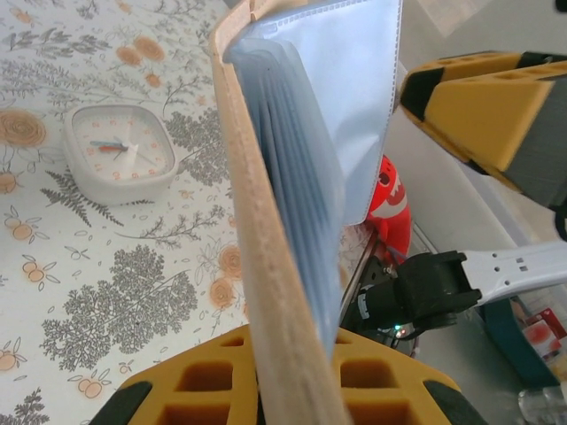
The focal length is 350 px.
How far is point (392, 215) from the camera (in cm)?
55.7
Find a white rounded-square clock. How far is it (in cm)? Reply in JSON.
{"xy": [117, 146], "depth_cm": 32.1}
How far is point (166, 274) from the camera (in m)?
0.334
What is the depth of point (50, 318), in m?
0.257
